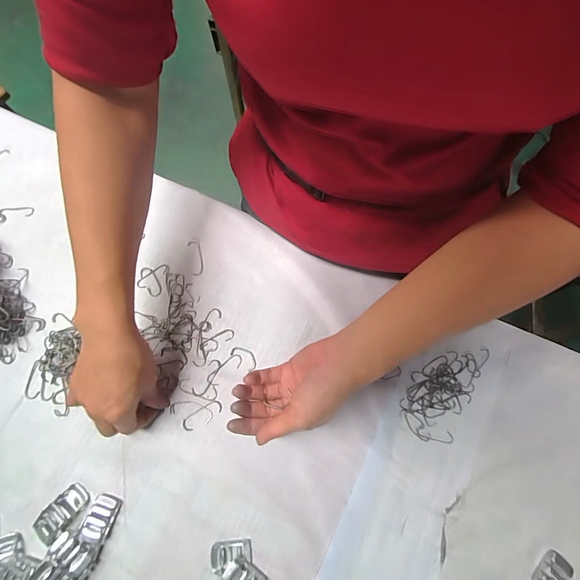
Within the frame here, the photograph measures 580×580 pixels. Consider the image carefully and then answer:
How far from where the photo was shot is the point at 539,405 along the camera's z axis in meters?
0.372

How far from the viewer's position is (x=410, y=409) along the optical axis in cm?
37.1

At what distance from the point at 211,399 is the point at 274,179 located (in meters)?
0.243

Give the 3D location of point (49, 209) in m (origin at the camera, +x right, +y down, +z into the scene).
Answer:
(-0.317, -0.106, 0.453)

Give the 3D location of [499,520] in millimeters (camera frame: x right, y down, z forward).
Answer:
(210, 230, 344)

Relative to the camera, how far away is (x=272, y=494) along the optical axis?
1.158 ft

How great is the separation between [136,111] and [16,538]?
1.402 feet

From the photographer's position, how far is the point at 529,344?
38.8 cm

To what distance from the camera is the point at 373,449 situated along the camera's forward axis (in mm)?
361

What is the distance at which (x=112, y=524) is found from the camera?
1.129 feet

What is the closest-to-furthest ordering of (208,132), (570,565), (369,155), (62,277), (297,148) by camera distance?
(369,155), (297,148), (570,565), (62,277), (208,132)

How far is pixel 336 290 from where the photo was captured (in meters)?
0.411

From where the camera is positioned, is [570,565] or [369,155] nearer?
[369,155]

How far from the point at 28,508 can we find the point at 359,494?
339 millimetres

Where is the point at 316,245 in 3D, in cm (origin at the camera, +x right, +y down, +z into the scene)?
(2.9, -4.8, 37.2)

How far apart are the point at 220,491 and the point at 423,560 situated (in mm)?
211

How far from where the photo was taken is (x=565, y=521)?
34.1 cm

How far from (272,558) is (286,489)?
62 millimetres

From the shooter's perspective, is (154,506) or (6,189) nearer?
(154,506)

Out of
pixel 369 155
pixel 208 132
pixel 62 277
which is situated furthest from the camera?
pixel 208 132

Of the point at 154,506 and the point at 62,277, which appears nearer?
the point at 154,506

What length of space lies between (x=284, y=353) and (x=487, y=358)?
0.227 meters

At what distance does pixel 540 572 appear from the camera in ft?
1.083
